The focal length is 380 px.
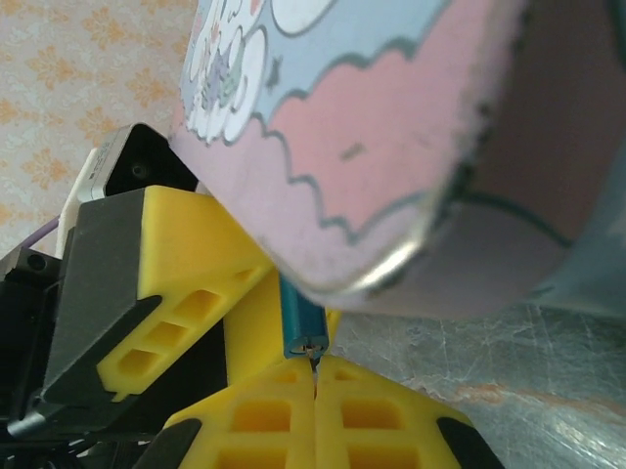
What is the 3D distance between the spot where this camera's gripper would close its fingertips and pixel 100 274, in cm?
6.1

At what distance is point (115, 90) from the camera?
0.573 m

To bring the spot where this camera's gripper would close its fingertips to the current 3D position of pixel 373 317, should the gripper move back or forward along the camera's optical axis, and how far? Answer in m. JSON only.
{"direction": "forward", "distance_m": 0.086}

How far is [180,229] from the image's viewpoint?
0.097 m

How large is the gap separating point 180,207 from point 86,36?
0.606 metres

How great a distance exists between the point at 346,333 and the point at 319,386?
0.418 feet

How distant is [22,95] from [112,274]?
1.948 ft

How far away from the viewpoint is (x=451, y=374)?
0.135 metres

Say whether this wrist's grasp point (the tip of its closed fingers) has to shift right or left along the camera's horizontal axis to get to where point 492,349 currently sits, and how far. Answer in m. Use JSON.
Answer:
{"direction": "right", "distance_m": 0.055}

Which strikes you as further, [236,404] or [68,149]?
[68,149]

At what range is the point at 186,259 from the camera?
92 millimetres

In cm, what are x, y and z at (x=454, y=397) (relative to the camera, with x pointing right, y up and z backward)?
(4.8, -5.8, -13.3)

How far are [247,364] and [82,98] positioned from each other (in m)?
0.581

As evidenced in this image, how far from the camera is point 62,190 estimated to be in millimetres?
556

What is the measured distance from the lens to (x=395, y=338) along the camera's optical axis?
16.3 cm

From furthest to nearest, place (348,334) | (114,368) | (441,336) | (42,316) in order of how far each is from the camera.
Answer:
1. (348,334)
2. (441,336)
3. (42,316)
4. (114,368)

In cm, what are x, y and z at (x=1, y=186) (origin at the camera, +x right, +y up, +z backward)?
(-43.7, 6.3, -52.5)

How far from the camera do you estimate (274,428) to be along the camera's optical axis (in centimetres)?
7.3

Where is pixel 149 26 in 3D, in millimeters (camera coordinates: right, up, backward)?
(-258, 315, -583)

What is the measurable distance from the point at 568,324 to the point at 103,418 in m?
0.129

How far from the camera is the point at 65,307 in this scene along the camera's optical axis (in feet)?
0.322

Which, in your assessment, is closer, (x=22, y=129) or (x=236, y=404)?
(x=236, y=404)

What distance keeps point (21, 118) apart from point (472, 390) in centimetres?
64.8

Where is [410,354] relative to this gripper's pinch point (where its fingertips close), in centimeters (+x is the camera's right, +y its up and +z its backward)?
(3.8, -1.5, -6.2)

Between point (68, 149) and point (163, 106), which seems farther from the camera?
point (163, 106)

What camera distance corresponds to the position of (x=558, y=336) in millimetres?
102

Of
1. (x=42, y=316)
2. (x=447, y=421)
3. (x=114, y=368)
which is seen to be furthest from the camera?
(x=42, y=316)
